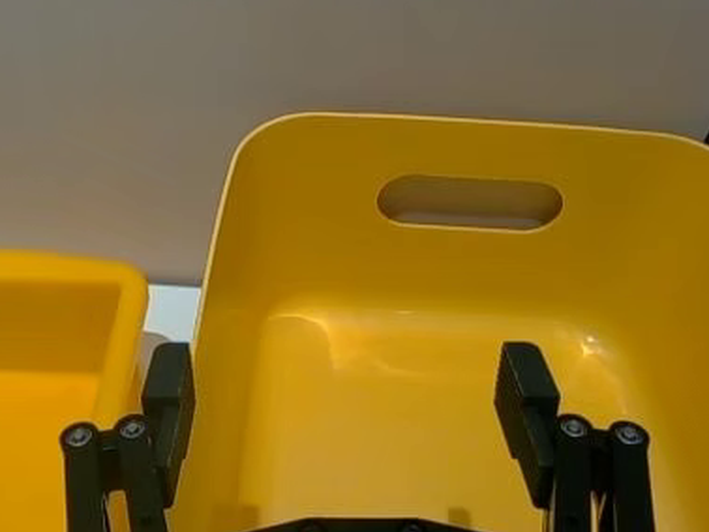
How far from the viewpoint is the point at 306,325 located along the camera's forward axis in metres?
0.365

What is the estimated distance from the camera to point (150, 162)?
0.318 m

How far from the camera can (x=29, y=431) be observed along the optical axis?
314mm

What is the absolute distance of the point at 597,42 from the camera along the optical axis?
27.3 cm

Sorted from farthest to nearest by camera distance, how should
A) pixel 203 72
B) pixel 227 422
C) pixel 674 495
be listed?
1. pixel 674 495
2. pixel 227 422
3. pixel 203 72

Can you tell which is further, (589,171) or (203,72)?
(589,171)

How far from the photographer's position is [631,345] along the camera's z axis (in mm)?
365

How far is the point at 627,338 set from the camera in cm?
36.7

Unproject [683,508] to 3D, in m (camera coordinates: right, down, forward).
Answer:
(0.136, 0.100, 0.322)

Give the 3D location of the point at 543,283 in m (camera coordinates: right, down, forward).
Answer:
(0.090, 0.008, 0.364)

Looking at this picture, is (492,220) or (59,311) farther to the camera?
(492,220)

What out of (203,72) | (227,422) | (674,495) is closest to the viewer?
(203,72)

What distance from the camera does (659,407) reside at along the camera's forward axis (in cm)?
34.6

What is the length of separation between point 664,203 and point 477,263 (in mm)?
85

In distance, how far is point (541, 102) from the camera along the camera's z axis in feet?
0.964

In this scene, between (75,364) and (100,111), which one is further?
(75,364)

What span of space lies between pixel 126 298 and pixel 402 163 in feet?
0.410

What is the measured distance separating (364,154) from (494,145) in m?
0.053

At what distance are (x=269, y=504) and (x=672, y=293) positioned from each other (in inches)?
7.80

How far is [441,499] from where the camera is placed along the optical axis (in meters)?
0.324

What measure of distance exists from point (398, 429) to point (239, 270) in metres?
0.106

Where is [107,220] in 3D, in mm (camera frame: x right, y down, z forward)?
(-119, -22, 346)

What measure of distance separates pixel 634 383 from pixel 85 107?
0.915 feet
